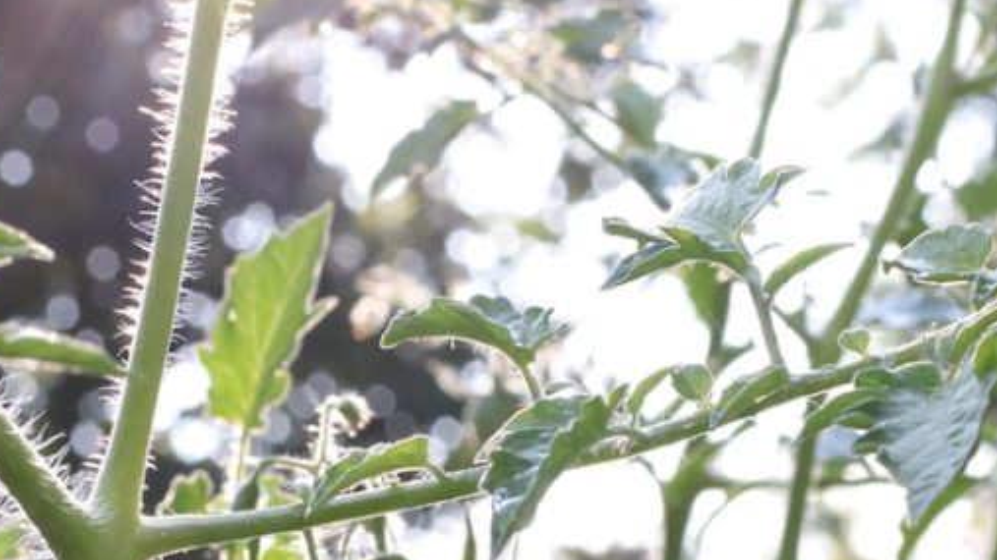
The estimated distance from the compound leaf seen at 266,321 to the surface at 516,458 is 11.6 cm.
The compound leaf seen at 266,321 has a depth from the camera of 61.8 cm.
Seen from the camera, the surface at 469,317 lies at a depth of 53.3 cm.
